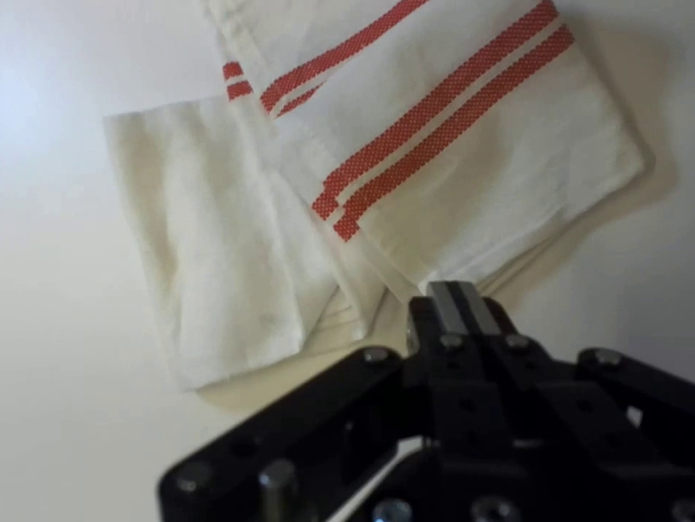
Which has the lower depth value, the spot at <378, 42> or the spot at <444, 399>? the spot at <444, 399>
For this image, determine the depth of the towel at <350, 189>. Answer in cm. 24.4 cm
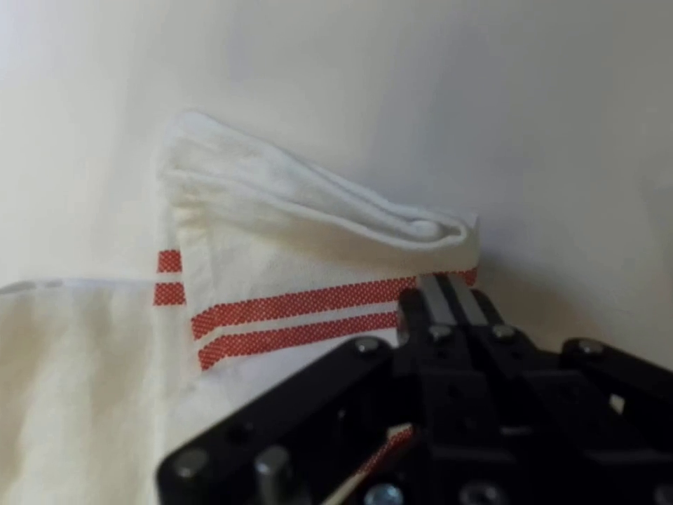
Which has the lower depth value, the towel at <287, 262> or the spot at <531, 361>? the spot at <531, 361>
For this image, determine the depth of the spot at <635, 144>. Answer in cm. 24.4 cm
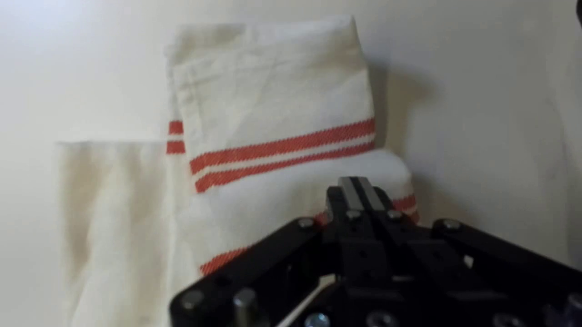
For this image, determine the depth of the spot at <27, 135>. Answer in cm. 23.8 cm
